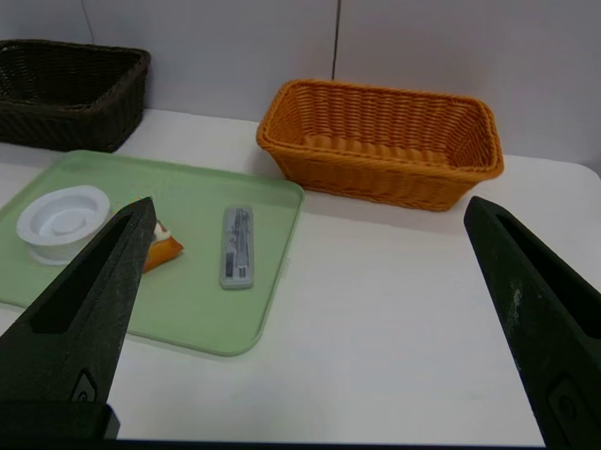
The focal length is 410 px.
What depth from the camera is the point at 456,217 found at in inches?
20.95

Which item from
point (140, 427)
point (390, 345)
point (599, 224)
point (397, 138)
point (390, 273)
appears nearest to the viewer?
point (140, 427)

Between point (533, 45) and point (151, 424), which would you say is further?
point (533, 45)

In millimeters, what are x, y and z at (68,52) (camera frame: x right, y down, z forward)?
(-390, -291, 655)

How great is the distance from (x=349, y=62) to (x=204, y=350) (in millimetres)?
450

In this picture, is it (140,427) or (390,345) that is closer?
(140,427)

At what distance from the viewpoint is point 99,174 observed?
55.7 centimetres

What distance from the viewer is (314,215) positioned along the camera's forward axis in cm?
52.5

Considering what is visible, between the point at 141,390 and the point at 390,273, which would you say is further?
the point at 390,273

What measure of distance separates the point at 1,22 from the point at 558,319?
89.0 centimetres

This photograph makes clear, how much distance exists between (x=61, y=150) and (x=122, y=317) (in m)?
0.620

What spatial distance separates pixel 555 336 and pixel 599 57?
605 mm

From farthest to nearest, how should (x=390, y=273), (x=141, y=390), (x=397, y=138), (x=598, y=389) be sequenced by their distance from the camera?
(x=397, y=138) > (x=390, y=273) > (x=141, y=390) > (x=598, y=389)

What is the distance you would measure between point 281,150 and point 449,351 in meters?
0.281

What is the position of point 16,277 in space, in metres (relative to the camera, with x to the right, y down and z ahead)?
(-0.317, 0.058, 0.429)

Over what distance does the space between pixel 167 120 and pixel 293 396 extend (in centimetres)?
52.1

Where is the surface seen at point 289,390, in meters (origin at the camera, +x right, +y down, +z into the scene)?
(-0.010, 0.147, 0.359)

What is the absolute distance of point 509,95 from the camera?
58.7cm

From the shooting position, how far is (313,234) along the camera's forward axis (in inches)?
19.66

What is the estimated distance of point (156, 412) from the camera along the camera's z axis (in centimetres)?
33.9

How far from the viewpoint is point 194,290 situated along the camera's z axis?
42.9 cm

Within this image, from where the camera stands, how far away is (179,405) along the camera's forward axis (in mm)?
345

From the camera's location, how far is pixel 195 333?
1.291 feet
